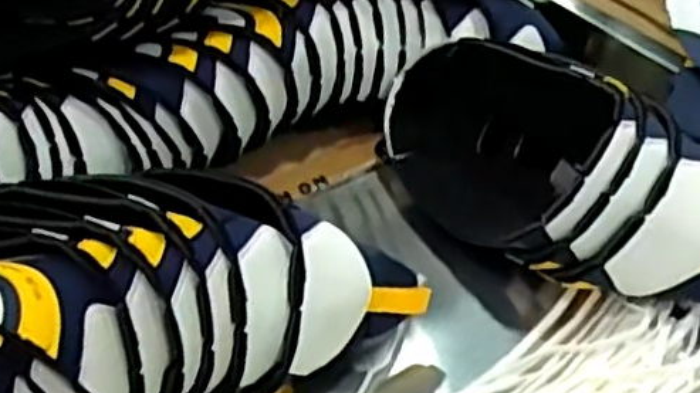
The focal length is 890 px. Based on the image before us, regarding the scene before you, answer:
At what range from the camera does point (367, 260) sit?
562 millimetres

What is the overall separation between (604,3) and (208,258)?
1.560 feet

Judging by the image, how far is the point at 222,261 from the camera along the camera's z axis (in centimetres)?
51.8

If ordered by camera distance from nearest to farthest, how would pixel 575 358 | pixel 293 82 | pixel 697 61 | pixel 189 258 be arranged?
1. pixel 189 258
2. pixel 575 358
3. pixel 697 61
4. pixel 293 82

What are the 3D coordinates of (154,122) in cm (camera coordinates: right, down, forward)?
(-15.1, -5.7, 68.1)

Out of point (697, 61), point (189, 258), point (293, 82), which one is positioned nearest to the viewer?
point (189, 258)

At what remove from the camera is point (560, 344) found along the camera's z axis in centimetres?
58.0

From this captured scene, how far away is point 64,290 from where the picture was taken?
0.49 metres

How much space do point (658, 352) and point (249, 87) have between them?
355mm

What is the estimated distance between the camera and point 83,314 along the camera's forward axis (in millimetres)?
486

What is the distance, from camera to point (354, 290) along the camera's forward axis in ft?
1.81

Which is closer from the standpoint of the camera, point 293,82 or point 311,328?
point 311,328

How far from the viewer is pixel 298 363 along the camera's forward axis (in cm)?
54.3

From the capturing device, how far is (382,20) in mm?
719

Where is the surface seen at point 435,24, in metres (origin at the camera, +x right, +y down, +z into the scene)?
(0.070, -0.142, 0.724)

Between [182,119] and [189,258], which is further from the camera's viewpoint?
[182,119]

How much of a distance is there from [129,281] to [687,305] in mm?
356

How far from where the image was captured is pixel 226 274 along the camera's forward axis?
1.697ft

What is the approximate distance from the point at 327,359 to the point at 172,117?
24.0 centimetres

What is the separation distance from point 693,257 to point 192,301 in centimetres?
30.1

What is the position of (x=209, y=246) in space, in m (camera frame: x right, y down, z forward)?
(-0.082, 0.028, 0.523)

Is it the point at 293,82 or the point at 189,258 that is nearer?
the point at 189,258

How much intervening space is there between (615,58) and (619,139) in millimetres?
220
